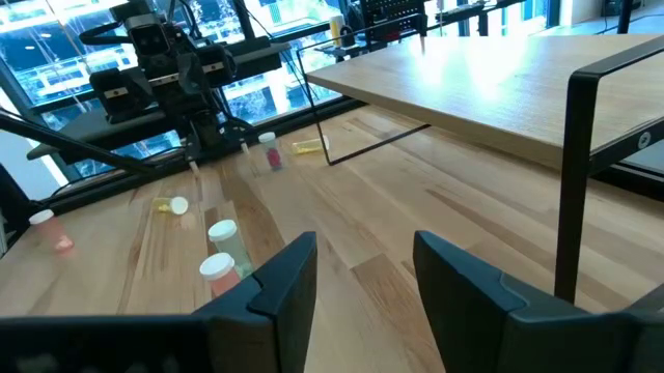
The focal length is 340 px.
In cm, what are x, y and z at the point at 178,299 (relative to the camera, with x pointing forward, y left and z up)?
(34.1, 16.3, -11.5)

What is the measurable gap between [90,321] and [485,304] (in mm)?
62

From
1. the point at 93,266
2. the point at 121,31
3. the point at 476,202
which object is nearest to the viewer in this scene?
the point at 476,202

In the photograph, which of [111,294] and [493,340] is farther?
[111,294]

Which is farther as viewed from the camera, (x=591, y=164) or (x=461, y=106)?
(x=461, y=106)

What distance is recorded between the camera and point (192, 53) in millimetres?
504

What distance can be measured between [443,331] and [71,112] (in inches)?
151.40

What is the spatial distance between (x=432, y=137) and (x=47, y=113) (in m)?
3.631

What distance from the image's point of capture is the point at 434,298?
0.289 feet

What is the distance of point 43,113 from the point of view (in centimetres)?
288.8

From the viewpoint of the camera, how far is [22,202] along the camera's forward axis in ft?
1.954

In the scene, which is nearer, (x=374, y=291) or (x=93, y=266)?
(x=374, y=291)

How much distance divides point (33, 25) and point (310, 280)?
4.360 metres

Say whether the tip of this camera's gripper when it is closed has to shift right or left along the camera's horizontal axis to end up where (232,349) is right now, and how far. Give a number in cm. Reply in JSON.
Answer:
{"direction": "left", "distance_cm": 2.4}

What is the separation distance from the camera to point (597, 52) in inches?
10.18

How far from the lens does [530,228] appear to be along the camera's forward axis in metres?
0.317

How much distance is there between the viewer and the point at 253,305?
0.200ft

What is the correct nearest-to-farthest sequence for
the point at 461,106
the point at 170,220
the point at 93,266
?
the point at 461,106 < the point at 93,266 < the point at 170,220

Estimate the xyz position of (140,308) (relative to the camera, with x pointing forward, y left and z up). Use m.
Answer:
(0.343, 0.204, -0.125)

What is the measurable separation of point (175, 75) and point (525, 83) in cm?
48.2

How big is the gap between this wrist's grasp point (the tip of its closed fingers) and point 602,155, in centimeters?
12.1

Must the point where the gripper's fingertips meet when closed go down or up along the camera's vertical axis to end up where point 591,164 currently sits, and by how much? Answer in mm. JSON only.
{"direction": "up", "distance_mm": 29}

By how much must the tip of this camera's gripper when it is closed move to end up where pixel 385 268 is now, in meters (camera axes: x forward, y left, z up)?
(0.206, -0.034, -0.058)

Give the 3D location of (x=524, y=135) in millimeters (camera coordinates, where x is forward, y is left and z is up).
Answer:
(167, -93, 26)

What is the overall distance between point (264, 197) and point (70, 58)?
381.2 cm

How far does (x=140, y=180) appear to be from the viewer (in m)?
0.658

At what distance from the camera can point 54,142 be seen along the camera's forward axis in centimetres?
58.3
